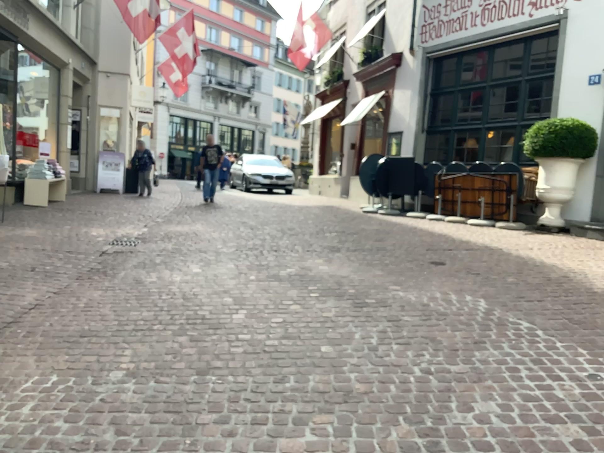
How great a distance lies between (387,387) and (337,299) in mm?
1530

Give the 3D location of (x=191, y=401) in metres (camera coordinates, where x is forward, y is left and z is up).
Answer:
(2.57, 0.54, -0.88)

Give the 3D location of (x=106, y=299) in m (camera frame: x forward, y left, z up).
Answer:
(4.17, 1.57, -0.60)

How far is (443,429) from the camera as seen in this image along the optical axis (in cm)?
232

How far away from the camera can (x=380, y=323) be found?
12.0 feet

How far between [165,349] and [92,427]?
0.89 m

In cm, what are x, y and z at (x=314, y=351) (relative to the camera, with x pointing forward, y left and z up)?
(317, -10, -78)

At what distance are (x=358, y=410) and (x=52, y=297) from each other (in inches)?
117

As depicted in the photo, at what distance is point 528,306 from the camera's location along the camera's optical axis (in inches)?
159

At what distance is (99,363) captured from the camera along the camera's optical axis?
9.88 feet

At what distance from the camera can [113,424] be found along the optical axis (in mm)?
2359

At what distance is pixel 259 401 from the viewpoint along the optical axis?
2.56 meters

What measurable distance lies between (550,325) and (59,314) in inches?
143

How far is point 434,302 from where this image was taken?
417 cm

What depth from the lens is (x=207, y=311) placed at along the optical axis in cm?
391

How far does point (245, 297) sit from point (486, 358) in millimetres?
1992

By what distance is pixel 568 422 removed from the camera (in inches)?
93.6
